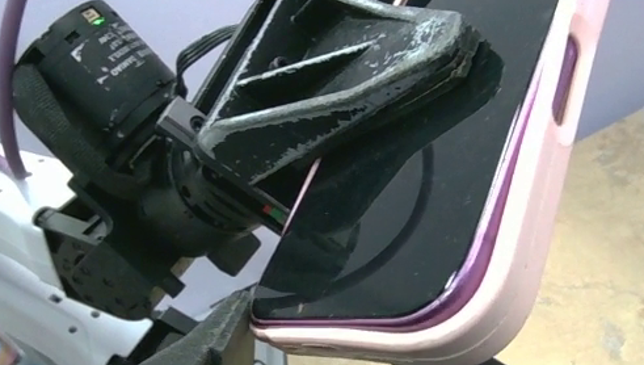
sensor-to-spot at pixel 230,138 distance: 157 mm
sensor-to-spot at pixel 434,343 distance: 84 mm
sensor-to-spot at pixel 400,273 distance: 94 mm
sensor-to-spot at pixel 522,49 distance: 105 mm
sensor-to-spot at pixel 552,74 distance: 95 mm
